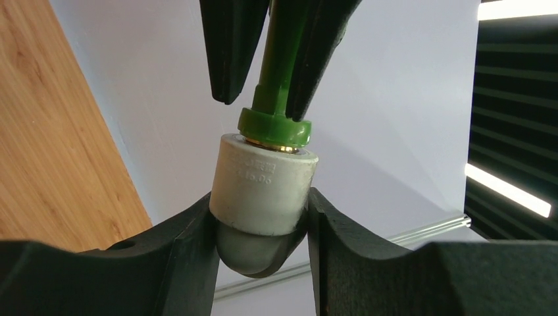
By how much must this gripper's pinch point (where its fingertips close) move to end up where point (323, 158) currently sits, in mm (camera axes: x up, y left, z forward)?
(14, -133, 618)

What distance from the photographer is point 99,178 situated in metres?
0.522

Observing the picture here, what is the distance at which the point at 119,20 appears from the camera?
0.559m

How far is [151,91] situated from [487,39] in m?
2.061

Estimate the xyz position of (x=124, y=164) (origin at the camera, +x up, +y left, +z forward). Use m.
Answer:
(-0.019, 0.344, 0.634)

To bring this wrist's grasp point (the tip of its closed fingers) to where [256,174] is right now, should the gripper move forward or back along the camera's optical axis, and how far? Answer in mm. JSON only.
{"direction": "back", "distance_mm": 54}

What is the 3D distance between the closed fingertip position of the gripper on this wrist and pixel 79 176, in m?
0.447

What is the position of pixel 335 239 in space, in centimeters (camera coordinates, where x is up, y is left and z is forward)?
(-2.4, -1.7, 8.2)

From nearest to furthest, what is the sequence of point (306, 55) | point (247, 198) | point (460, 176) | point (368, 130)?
point (306, 55), point (247, 198), point (368, 130), point (460, 176)

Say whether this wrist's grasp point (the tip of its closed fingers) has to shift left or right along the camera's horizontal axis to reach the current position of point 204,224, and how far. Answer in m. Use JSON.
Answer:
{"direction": "left", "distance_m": 0.017}

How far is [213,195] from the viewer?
0.107 m

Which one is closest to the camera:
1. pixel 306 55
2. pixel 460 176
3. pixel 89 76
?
pixel 306 55

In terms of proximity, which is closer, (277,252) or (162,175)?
(277,252)

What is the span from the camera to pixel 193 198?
29.14 inches

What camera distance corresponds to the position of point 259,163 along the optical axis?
0.308 feet

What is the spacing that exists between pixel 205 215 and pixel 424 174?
89.9cm

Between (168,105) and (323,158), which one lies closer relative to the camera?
(168,105)

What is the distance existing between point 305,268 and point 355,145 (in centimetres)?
72.1

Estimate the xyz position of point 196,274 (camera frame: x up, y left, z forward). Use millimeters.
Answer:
(-30, 20, 70)

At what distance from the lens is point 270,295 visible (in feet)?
2.767

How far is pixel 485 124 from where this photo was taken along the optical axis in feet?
6.250

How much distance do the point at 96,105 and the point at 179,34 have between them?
0.225 m

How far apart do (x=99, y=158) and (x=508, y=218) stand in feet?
7.536

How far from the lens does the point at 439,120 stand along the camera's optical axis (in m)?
0.799

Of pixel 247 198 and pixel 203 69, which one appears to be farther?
pixel 203 69

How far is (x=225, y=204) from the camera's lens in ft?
0.331

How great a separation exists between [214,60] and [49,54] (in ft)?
1.789
